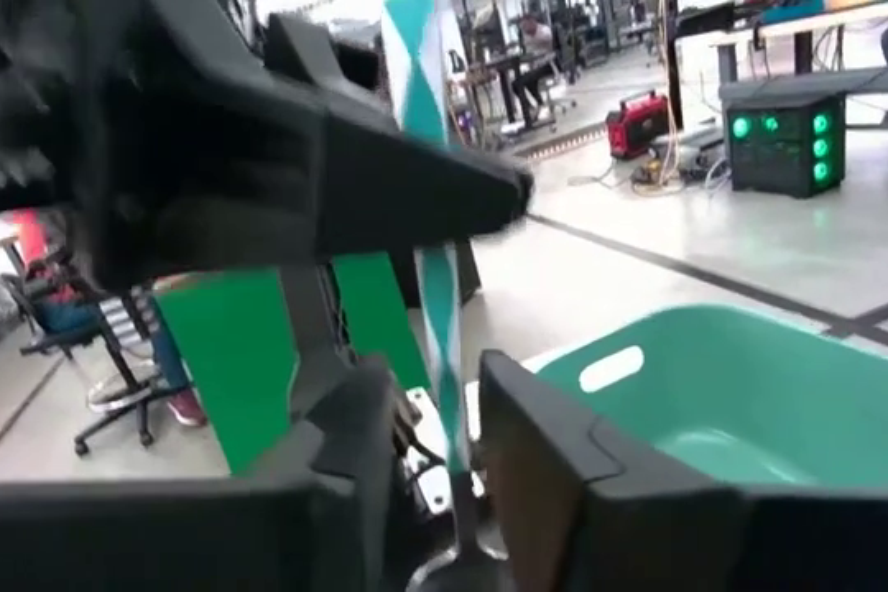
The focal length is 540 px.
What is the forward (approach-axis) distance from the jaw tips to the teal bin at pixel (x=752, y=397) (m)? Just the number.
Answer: 0.261
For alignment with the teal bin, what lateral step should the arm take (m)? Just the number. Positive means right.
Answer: 0.276
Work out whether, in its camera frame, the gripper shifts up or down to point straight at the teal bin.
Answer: down
